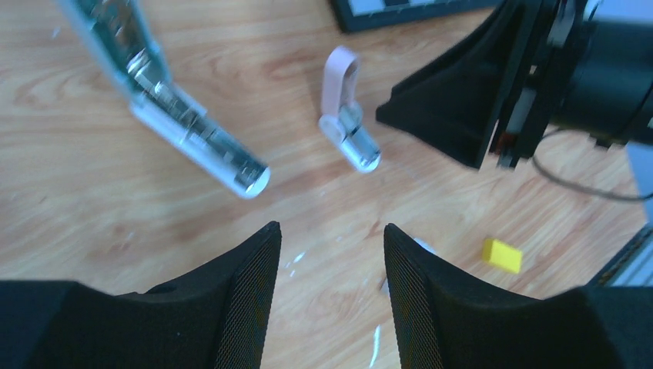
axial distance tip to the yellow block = 9.4 centimetres
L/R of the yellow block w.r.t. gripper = right
